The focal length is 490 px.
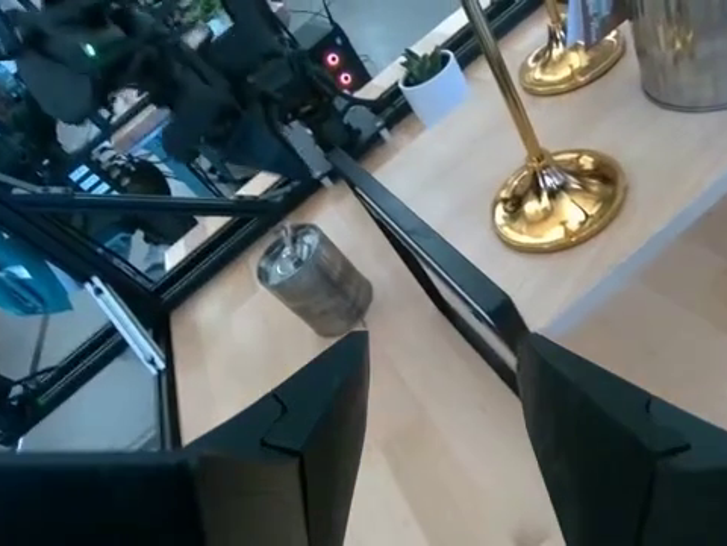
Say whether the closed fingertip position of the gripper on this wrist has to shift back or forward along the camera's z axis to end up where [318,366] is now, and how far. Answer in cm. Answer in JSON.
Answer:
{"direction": "back", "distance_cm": 2.2}

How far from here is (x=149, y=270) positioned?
0.791 meters

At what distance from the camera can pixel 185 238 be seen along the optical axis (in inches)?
33.44

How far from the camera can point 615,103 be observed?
0.854 ft

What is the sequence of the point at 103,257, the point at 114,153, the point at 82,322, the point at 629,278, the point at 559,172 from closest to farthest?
the point at 629,278, the point at 559,172, the point at 103,257, the point at 114,153, the point at 82,322

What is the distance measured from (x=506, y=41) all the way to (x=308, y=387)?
0.732m

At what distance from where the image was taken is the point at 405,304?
47.1 centimetres

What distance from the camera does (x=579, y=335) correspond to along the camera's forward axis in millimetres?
348

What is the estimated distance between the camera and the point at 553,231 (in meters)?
0.222

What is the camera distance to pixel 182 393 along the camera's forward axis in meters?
0.587

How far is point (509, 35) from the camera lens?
693 millimetres

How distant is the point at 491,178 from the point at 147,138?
5.868 ft

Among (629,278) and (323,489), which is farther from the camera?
(629,278)

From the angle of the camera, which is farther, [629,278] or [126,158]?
[126,158]

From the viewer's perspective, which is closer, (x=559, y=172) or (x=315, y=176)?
(x=559, y=172)

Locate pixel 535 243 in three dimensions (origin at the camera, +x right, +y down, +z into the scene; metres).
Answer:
(0.081, -0.014, 0.226)

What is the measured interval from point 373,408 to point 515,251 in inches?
8.99

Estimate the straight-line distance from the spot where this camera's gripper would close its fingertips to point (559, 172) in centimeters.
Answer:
15.3

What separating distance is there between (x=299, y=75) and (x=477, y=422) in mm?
492

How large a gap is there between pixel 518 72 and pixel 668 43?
0.137 meters

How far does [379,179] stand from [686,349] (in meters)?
0.232

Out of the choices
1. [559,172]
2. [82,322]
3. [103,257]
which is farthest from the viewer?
[82,322]

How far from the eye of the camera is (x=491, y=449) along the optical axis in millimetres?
334

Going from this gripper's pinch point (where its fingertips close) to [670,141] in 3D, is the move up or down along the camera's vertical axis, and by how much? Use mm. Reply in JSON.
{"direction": "up", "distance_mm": 80}

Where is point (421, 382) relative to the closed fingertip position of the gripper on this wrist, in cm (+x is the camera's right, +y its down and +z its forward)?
(2.9, 7.2, 29.4)

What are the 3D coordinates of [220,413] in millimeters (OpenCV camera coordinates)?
(-148, 146, 525)

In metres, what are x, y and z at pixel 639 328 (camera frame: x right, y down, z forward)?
(0.192, 0.038, 0.325)
